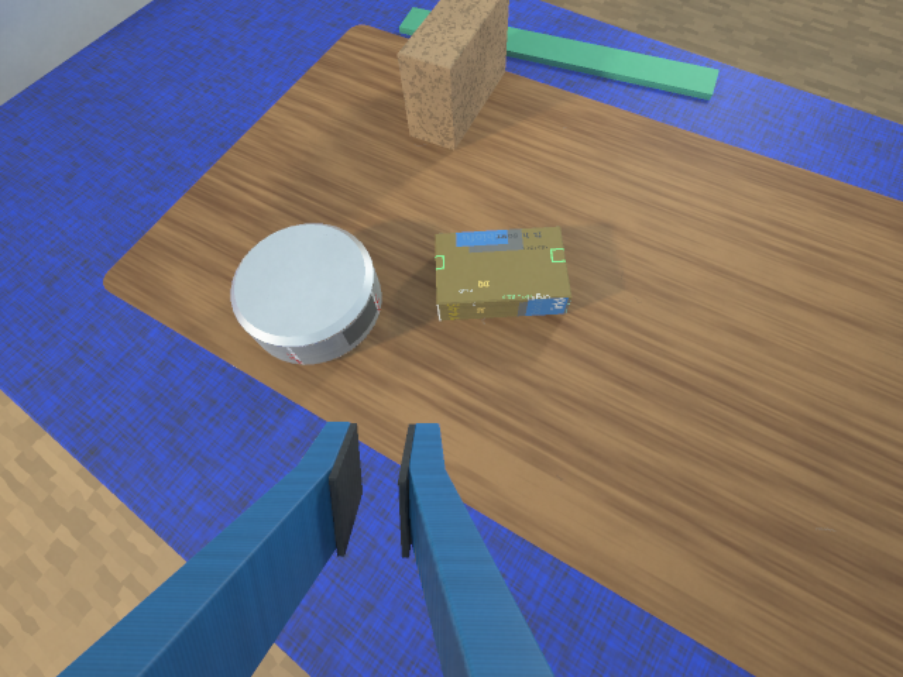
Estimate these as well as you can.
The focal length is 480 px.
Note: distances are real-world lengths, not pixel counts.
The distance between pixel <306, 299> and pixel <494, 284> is 4.3 inches.
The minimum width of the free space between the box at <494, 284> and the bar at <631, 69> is 6.8 inches.
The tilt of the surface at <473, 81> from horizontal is 90 deg.
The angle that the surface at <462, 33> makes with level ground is 0 deg.
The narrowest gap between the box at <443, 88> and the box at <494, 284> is 3.6 inches.
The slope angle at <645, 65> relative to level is 0 deg.
